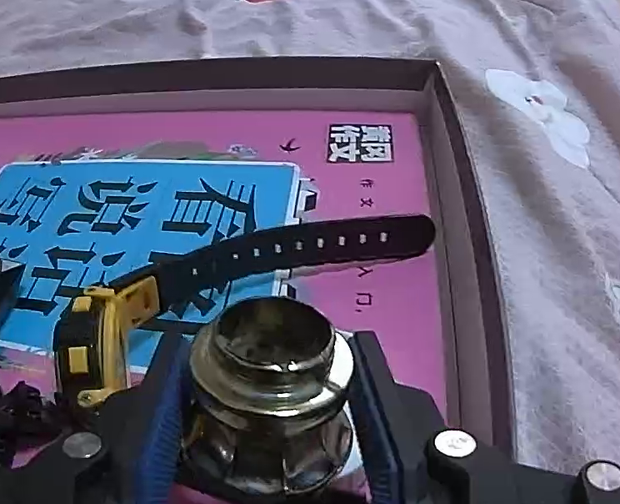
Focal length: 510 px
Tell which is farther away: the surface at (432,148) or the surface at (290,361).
My answer is the surface at (432,148).
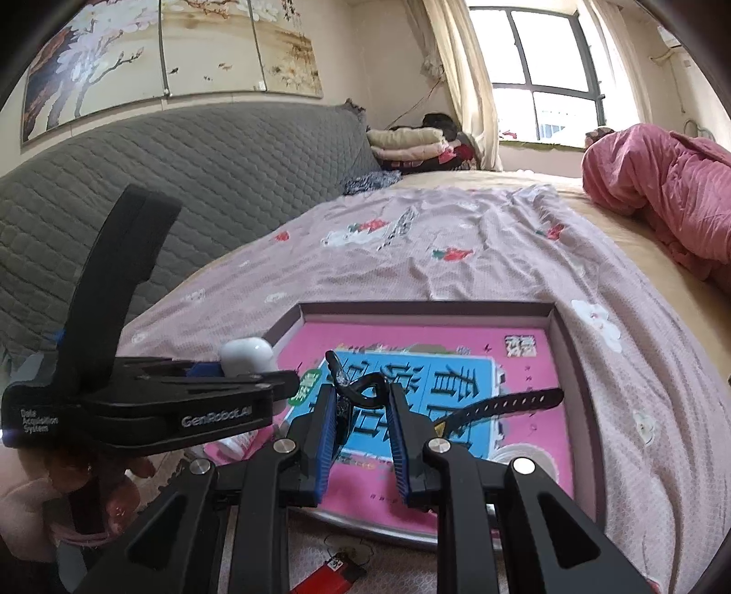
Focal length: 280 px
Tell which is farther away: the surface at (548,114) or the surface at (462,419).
My answer is the surface at (548,114).
